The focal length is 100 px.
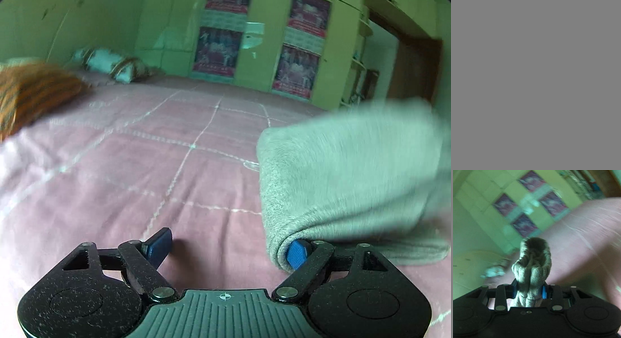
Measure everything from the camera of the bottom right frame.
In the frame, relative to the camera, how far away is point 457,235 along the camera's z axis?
126.4 cm

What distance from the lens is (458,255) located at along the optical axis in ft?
3.675

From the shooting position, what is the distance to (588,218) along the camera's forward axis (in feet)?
2.038

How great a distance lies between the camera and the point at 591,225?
517mm

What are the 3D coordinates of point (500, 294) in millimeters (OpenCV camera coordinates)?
(-31, 35, 73)

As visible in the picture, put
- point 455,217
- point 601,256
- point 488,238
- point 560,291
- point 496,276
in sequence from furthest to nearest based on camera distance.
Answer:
point 488,238, point 455,217, point 496,276, point 601,256, point 560,291

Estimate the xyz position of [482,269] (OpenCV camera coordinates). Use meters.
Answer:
(-0.897, 0.245, 1.382)

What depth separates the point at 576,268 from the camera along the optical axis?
14.12 inches

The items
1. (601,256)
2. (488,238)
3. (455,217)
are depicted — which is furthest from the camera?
(488,238)

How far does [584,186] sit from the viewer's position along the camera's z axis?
317.5 centimetres

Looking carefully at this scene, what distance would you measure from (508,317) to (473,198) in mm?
2490

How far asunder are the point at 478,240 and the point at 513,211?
0.917 metres

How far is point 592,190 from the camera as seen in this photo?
3467mm

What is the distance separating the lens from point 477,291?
72mm

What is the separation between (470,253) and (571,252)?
1562 millimetres

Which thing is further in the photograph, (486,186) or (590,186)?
(590,186)

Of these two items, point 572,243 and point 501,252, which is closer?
point 572,243

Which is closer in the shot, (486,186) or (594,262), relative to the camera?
(594,262)

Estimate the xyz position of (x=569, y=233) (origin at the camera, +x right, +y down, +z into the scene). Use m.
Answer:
(0.235, -0.146, 0.657)

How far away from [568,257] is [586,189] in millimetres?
4569

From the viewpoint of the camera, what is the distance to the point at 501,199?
5.395 ft

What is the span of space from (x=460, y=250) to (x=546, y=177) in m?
2.031

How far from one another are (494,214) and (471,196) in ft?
2.652
